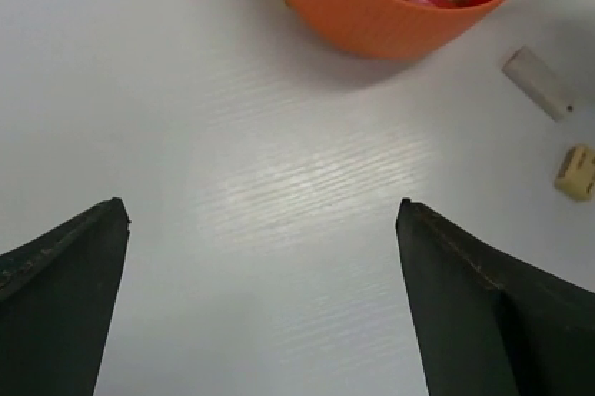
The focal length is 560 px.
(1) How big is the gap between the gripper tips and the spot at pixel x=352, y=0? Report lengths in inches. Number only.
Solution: 7.0
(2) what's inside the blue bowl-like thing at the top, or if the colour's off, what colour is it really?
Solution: orange
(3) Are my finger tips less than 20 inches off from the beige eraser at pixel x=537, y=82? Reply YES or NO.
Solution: YES
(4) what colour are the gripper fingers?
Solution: The gripper fingers are black.
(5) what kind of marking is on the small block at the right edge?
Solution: dark printed marks
